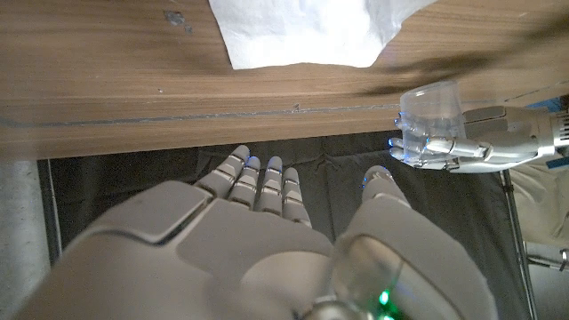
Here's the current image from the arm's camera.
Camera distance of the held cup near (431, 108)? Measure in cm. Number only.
26.7
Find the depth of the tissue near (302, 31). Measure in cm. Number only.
17.0
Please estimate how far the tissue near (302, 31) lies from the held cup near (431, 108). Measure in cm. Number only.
20.9
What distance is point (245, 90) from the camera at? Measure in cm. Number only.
27.2
